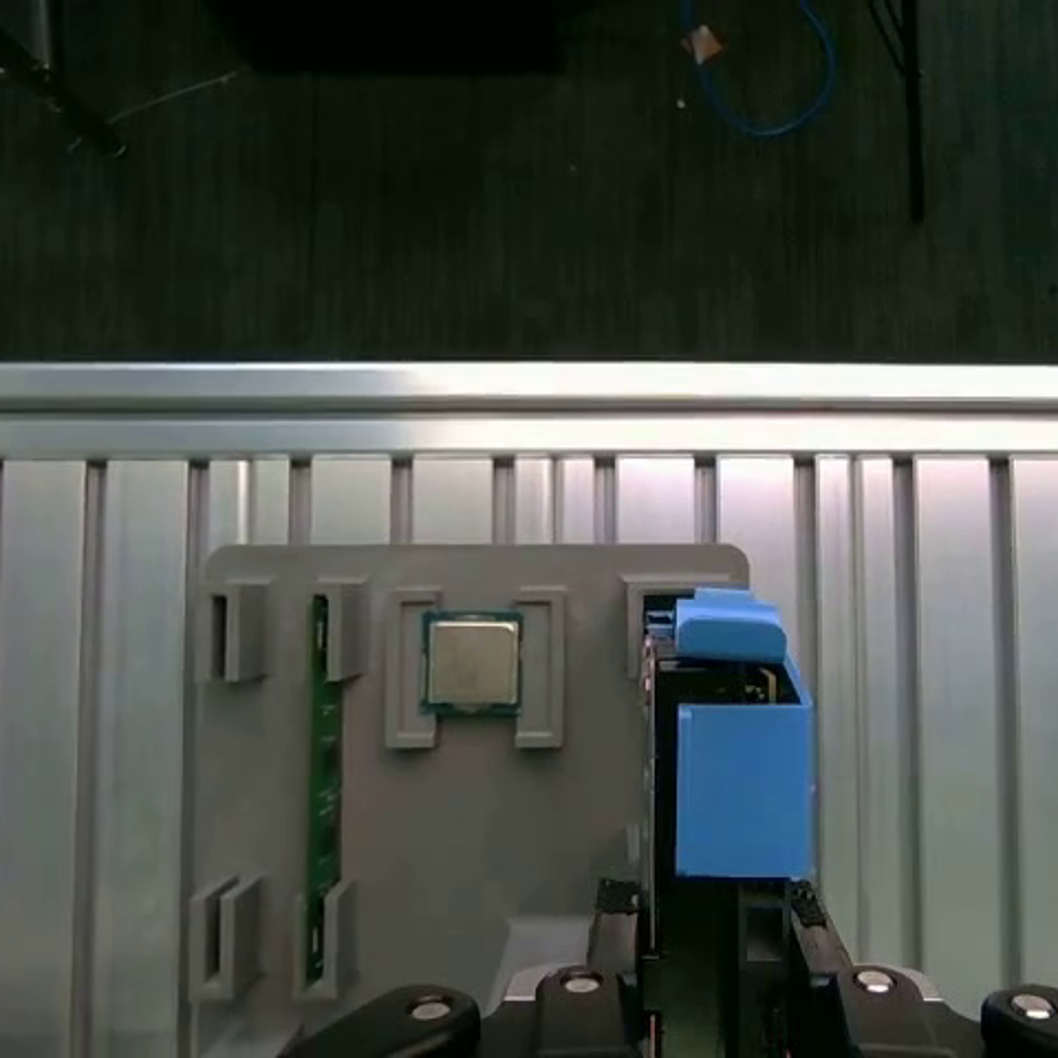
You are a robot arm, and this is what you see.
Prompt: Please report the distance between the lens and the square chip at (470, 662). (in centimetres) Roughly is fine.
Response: Close to 32 centimetres.

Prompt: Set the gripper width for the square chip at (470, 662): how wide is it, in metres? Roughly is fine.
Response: 0.03 metres, roughly.

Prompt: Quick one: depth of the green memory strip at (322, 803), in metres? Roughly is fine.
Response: About 0.31 metres from the camera.

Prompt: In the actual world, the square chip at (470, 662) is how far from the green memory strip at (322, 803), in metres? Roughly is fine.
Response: Approximately 0.07 metres.

